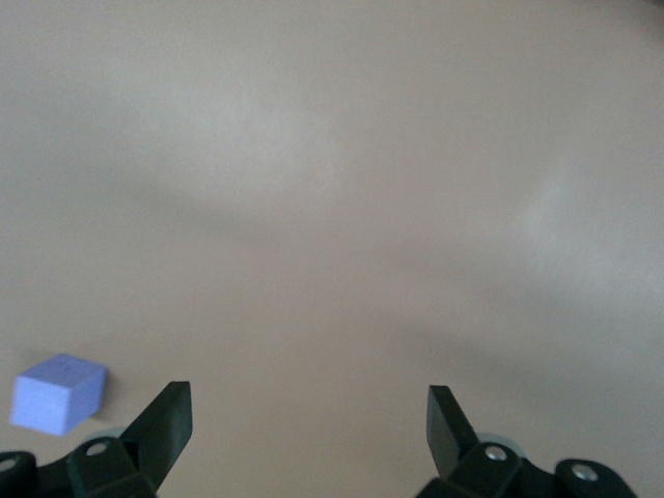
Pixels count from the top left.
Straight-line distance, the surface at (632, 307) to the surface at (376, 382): eleven inches.
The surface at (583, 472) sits four inches from the camera.
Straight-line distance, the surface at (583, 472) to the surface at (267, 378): sixteen inches.
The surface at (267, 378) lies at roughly eighteen inches from the camera.
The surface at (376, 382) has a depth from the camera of eighteen inches.
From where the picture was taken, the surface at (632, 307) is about sixteen inches away.
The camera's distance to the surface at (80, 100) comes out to seventeen inches.
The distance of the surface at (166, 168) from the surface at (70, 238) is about six inches.
